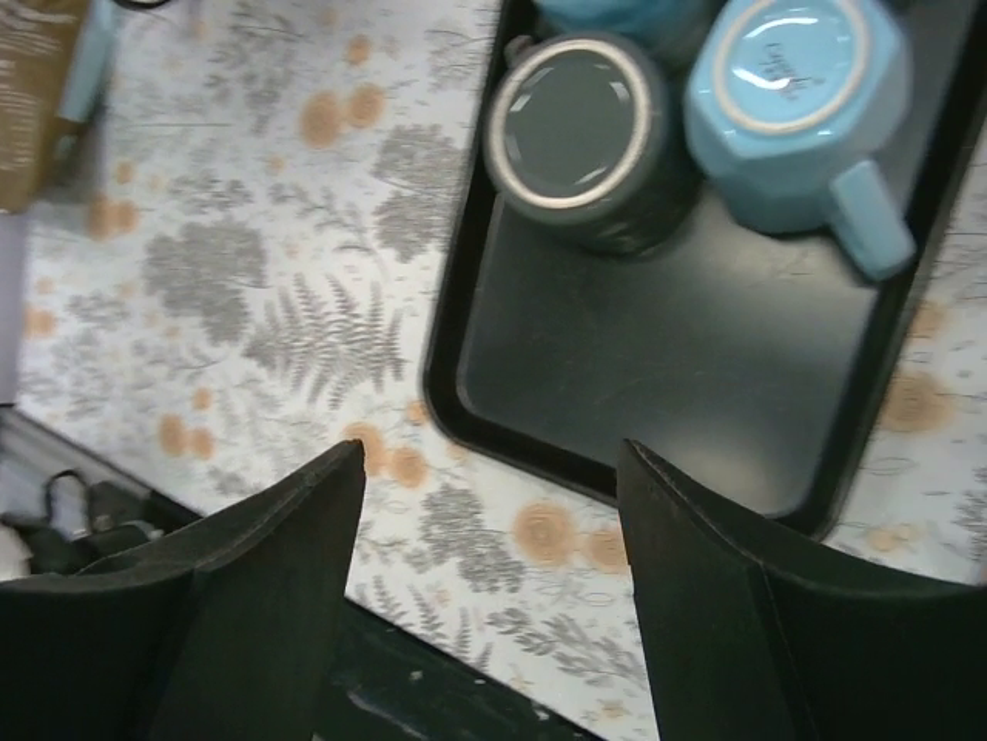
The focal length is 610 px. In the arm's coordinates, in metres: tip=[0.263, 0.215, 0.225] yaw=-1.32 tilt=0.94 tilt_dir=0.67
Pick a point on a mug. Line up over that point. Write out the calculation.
Mug: pixel (799, 84)
Spot straight below the gripper: (678, 399)
Offset right in the image ~ 0.062 m
Offset up in the image ~ 0.114 m
Image right, in the arm's axes = (cos(yaw), sin(yaw)) = (cos(-1.32), sin(-1.32)) = (0.248, -0.969)
Image up, in the arm's axes = (-sin(yaw), cos(yaw)) = (0.969, 0.248)
Move = offset right * image right + offset up * image up = 0.062 * (0.248, -0.969) + 0.114 * (0.969, 0.248) = (0.126, -0.032) m
Target = tip + move = (0.263, 0.215) + (0.126, -0.032) = (0.389, 0.183) m
Length of the move = sqrt(0.126**2 + (-0.032)**2) = 0.130 m
Lined up before moving (within 0.02 m)? 0.130 >= 0.02, so no
